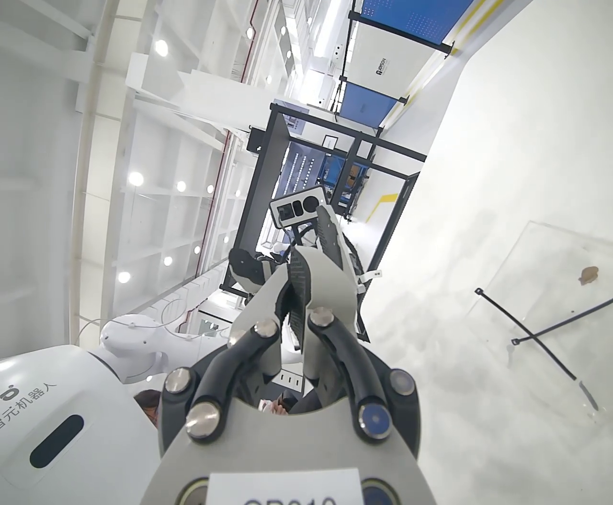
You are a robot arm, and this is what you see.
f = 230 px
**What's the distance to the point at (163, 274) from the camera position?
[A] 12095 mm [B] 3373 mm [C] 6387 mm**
[B] 3373 mm

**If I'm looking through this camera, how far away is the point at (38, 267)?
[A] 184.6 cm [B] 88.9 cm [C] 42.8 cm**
[A] 184.6 cm

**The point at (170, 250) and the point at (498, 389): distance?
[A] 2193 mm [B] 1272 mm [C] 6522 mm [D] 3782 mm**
[D] 3782 mm

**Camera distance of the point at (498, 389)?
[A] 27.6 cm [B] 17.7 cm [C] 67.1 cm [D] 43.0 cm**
[B] 17.7 cm

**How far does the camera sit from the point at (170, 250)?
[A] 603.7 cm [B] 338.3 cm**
[B] 338.3 cm

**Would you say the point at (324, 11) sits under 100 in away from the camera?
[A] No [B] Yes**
[A] No

